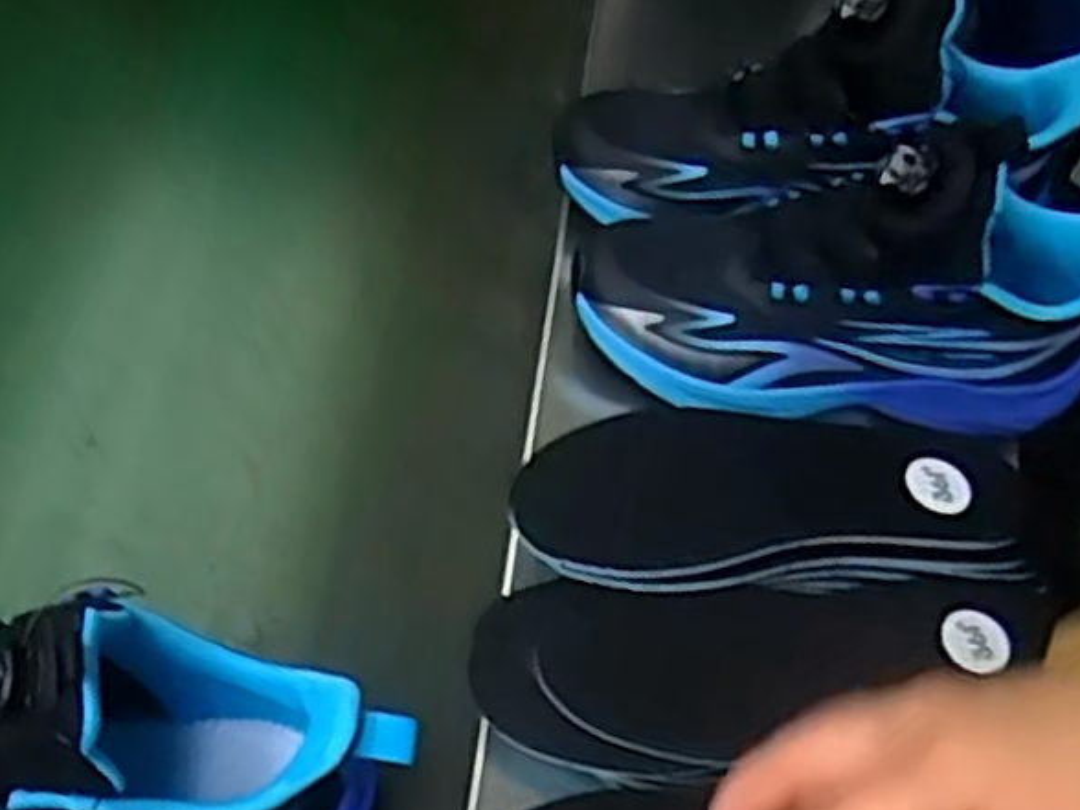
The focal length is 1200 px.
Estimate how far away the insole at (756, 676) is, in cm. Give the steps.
Edge pixels: (471, 650), (1042, 654)
Actual size ≈ 23.0 cm
Size in the image = √((1042 − 471)² + (654 − 650)²) = 571 px
Distance = focal length × actual size ÷ size in the image = 1200 × 23.0 ÷ 571 = 48.3 cm
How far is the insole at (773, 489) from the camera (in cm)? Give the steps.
Edge pixels: (511, 499), (1026, 499)
Actual size ≈ 22.0 cm
Size in the image = 1026 − 511 = 515 px
Distance = focal length × actual size ÷ size in the image = 1200 × 22.0 ÷ 515 = 51.3 cm
